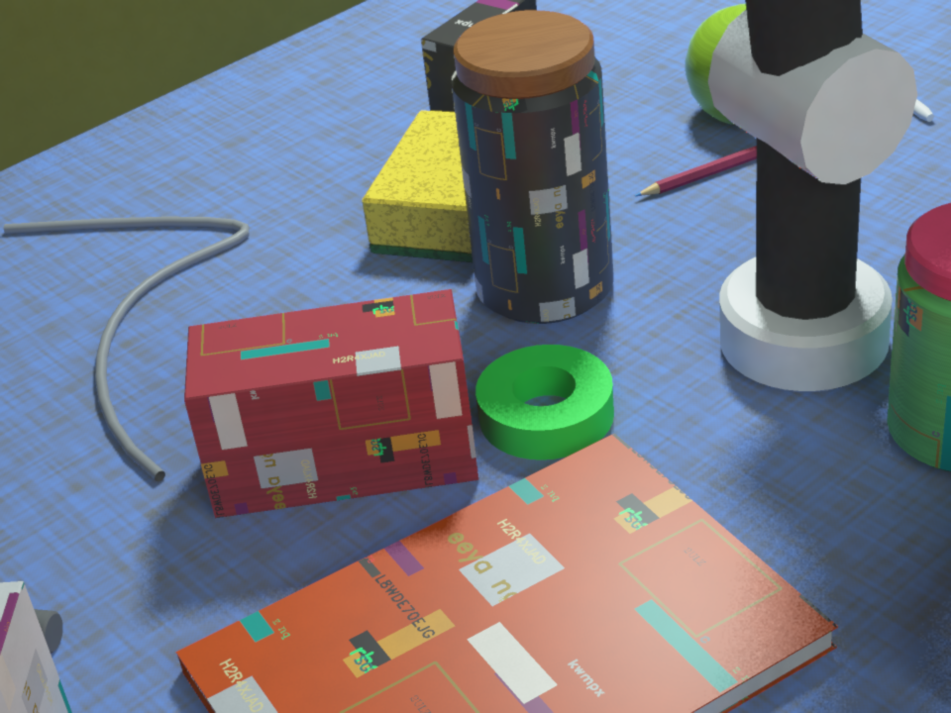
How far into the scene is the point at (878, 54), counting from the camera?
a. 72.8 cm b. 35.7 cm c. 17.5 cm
a
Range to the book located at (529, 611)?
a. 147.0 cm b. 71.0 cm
b
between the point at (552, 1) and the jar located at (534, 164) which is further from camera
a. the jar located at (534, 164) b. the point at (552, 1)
b
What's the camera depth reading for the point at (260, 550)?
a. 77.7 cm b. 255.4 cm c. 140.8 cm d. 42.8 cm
a
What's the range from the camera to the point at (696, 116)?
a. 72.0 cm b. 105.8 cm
b
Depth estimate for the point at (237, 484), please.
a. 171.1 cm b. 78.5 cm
b
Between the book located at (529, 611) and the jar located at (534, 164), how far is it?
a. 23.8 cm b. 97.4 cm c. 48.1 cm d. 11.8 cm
a
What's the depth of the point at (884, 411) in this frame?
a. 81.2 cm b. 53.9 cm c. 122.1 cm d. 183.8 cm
a
